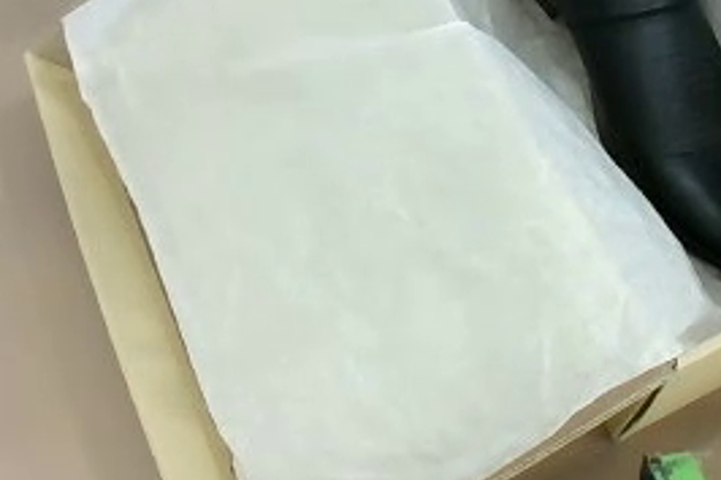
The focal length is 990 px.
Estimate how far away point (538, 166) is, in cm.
35.3
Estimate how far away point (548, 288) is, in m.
0.34
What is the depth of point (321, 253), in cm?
38.5
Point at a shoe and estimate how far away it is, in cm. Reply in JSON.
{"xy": [692, 180], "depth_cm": 44.5}
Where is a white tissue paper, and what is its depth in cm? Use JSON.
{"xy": [410, 258], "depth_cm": 36.8}
